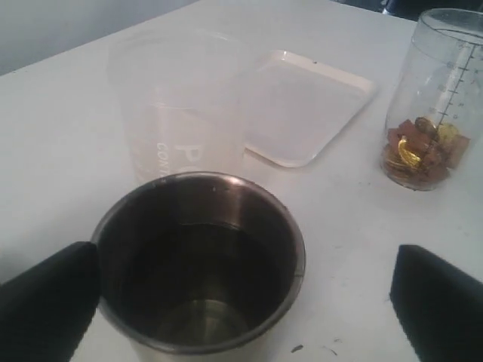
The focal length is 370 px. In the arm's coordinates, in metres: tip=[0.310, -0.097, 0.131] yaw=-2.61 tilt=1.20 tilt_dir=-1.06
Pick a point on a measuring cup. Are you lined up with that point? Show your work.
Measuring cup: pixel (433, 120)
Spot straight below the gripper: below the picture
Offset right in the picture ~ 0.164 m
Offset up in the picture ~ 0.194 m
Picture right, in the arm's axes = (cos(yaw), sin(yaw)) = (cos(-2.61), sin(-2.61)) = (-0.862, -0.507)
Picture up, in the arm's axes = (-sin(yaw), cos(yaw)) = (0.507, -0.862)
Move = offset right * picture right + offset up * picture up = 0.164 * (-0.862, -0.507) + 0.194 * (0.507, -0.862) = (-0.043, -0.250) m
New position = tip + move = (0.310, -0.097) + (-0.043, -0.250) = (0.267, -0.347) m
Length of the move = sqrt((-0.043)**2 + (-0.250)**2) = 0.254 m
Lined up (within 0.02 m)? 0.254 >= 0.02, so no
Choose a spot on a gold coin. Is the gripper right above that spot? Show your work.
Gold coin: pixel (410, 158)
Spot straight below the gripper: below the picture
Offset right in the picture ~ 0.162 m
Offset up in the picture ~ 0.197 m
Picture right, in the arm's axes = (cos(yaw), sin(yaw)) = (cos(-2.61), sin(-2.61)) = (-0.862, -0.507)
Picture up, in the arm's axes = (-sin(yaw), cos(yaw)) = (0.507, -0.862)
Move = offset right * picture right + offset up * picture up = 0.162 * (-0.862, -0.507) + 0.197 * (0.507, -0.862) = (-0.040, -0.252) m
New position = tip + move = (0.310, -0.097) + (-0.040, -0.252) = (0.270, -0.349) m
Length of the move = sqrt((-0.040)**2 + (-0.252)**2) = 0.255 m
Lined up (within 0.02 m)? 0.255 >= 0.02, so no
